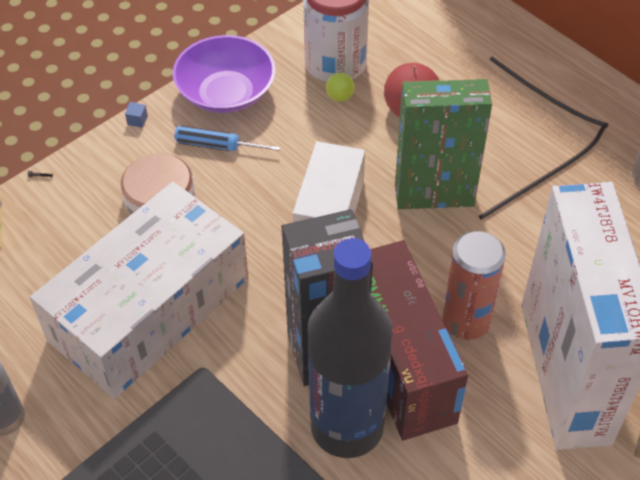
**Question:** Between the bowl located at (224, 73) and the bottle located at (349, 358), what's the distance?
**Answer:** 0.59 m

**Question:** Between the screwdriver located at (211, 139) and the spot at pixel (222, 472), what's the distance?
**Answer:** 0.44 m

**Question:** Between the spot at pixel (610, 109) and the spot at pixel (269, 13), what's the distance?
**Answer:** 1.16 m

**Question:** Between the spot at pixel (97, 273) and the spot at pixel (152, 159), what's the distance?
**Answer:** 0.21 m

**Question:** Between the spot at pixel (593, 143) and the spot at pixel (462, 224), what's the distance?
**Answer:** 0.21 m

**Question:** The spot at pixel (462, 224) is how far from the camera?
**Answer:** 1.27 m

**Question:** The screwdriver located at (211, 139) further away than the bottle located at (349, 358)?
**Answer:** yes

